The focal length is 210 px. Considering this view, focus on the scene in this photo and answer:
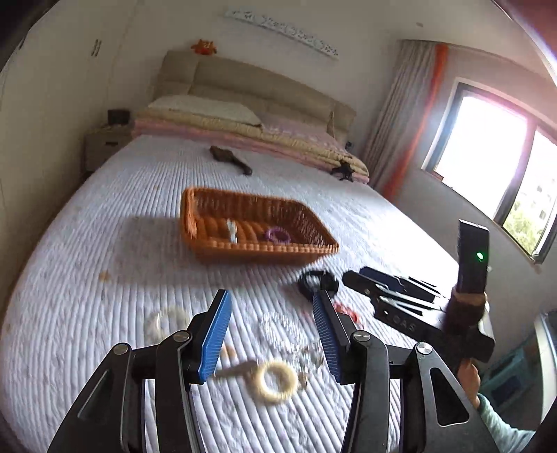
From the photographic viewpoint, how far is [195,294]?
0.28 metres

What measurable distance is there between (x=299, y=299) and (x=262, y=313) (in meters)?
0.07

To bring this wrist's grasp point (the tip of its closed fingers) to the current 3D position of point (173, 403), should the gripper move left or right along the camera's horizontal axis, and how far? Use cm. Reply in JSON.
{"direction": "left", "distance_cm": 2.9}

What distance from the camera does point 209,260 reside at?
0.33 metres

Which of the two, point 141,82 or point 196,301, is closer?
point 196,301

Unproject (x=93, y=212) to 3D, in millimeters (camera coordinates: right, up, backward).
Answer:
(-370, 54, -323)

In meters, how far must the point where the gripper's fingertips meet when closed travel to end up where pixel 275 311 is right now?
0.19

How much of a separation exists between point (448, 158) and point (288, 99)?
66.91 inches

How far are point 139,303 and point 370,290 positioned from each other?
10.85 inches

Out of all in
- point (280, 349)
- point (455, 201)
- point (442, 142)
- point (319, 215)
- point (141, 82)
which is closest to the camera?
point (280, 349)

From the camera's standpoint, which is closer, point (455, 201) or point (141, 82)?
point (141, 82)

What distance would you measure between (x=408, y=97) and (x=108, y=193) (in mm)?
2633

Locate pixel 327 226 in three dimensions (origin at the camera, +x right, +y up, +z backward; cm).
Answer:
(15.8, 3.6, -62.8)

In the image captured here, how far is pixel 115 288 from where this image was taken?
9.14 inches

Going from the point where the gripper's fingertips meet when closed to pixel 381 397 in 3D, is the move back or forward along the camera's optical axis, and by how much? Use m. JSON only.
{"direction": "back", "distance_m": 0.087}

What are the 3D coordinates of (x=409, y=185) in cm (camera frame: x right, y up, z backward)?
(135.4, 52.8, -180.4)

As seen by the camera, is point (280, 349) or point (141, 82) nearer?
point (280, 349)

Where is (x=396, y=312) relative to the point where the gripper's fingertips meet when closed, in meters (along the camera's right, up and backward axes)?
(0.095, -0.022, -0.010)

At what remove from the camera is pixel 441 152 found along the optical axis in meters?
1.58

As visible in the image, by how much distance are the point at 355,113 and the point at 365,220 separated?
1677 millimetres

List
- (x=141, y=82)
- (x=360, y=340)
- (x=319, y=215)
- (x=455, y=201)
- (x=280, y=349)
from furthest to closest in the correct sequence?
(x=455, y=201), (x=141, y=82), (x=319, y=215), (x=280, y=349), (x=360, y=340)

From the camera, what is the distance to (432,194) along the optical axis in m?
1.59

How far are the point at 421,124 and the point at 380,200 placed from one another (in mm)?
1162

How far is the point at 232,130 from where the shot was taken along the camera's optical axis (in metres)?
1.11

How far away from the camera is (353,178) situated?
1.55 metres

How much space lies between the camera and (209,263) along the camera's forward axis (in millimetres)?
341

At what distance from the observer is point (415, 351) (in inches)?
2.36
